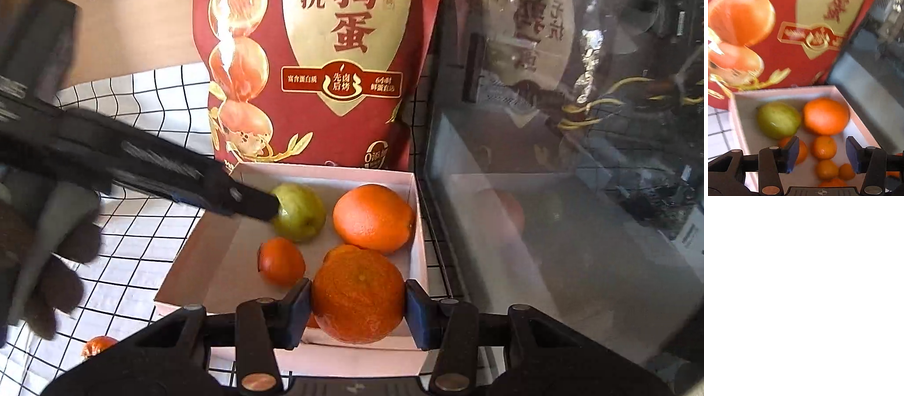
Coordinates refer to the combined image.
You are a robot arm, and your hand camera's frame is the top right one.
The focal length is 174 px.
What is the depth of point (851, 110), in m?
0.306
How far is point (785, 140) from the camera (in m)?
0.250
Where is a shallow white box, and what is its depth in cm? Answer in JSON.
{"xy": [788, 90], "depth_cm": 27.1}
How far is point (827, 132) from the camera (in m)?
0.283
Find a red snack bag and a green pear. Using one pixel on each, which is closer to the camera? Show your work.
Red snack bag: at (784, 3), depth ~ 17.9 cm
Green pear: at (778, 119), depth ~ 24.3 cm
Depths: 17.9 < 24.3
Closer to the camera: red snack bag
